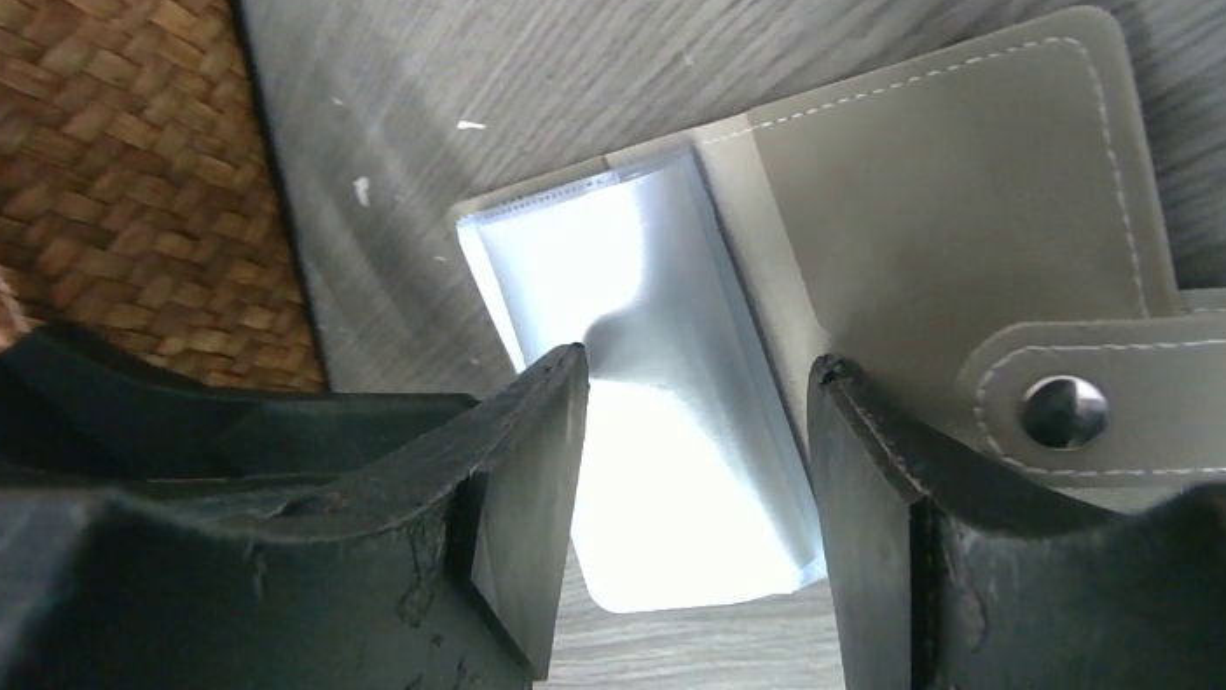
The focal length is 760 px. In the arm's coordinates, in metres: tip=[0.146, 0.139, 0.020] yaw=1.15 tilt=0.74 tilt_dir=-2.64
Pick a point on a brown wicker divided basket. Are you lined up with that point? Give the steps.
Brown wicker divided basket: pixel (130, 222)
Where the gripper would land if lowered vertically: (695, 371)
Error right in the image ≈ -0.174 m
Error up in the image ≈ 0.002 m
Image right, in the arm's axes = (cos(yaw), sin(yaw)) = (cos(1.15), sin(1.15)) = (0.408, 0.913)
Image up, in the arm's axes = (-sin(yaw), cos(yaw)) = (-0.913, 0.408)
Move = error right × image right + error up × image up = -0.174 × (0.408, 0.913) + 0.002 × (-0.913, 0.408) = (-0.073, -0.158) m
Goal = tip + move = (0.146, 0.139) + (-0.073, -0.158) = (0.073, -0.019) m
Distance to move = √((-0.073)² + (-0.158)²) = 0.174 m
Lined up (within 0.02 m)? 0.174 ≥ 0.02, so no
